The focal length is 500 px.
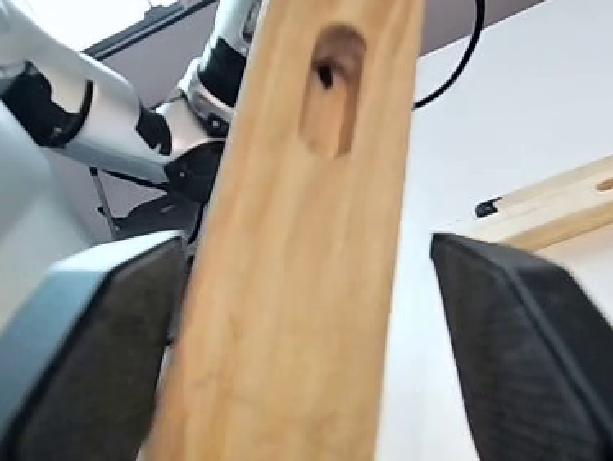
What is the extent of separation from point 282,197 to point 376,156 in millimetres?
22

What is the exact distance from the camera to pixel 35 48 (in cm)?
29.5

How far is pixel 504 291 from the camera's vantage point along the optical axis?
0.071m

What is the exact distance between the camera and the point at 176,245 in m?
0.099

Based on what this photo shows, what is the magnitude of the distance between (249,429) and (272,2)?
9.3 cm

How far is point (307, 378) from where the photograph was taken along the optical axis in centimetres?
8.8

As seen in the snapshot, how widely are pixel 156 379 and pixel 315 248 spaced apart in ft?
0.125

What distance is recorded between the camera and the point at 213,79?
0.393m

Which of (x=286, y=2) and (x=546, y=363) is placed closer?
(x=546, y=363)

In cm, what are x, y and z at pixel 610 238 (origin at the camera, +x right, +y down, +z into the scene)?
(20.9, 0.6, 34.9)

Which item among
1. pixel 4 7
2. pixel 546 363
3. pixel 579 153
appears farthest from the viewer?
pixel 579 153

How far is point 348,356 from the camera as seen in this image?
0.090 metres

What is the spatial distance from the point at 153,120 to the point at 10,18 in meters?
0.124

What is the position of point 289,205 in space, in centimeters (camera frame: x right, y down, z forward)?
(-0.3, -0.5, 9.8)

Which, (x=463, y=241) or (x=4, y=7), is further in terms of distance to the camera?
(x=4, y=7)

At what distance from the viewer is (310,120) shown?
4.29 inches

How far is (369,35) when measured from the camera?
0.378 ft

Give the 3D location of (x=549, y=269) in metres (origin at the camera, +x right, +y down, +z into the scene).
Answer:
(0.035, 0.006, 0.073)

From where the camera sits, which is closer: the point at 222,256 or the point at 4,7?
the point at 222,256

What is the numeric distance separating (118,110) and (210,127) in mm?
79

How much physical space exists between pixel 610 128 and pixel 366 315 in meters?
0.460

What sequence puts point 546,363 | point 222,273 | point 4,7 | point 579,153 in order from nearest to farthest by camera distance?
point 546,363 < point 222,273 < point 4,7 < point 579,153

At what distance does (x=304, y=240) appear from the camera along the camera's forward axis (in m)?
0.096
